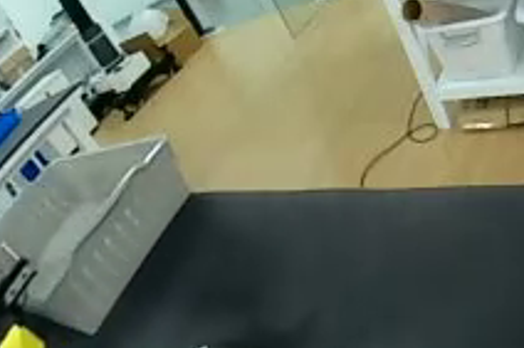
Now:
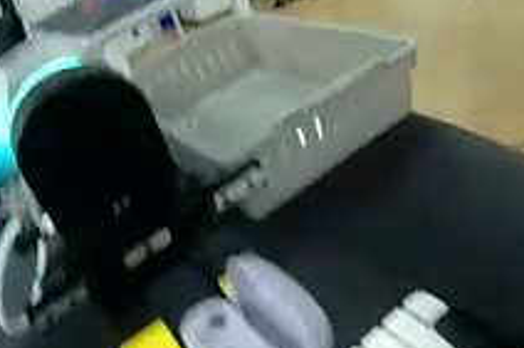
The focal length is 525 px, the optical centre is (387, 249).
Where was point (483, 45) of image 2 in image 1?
[317, 80]
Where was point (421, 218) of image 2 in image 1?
[201, 285]
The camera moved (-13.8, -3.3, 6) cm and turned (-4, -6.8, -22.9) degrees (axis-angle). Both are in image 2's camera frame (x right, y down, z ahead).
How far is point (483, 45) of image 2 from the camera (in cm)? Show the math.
Match in image 1: (317, 80)
Lens distortion: too large to triangulate
Depth: about 238.3 cm
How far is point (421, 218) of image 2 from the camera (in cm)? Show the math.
Match in image 1: (201, 285)
Lens distortion: too large to triangulate
Depth: about 42.2 cm
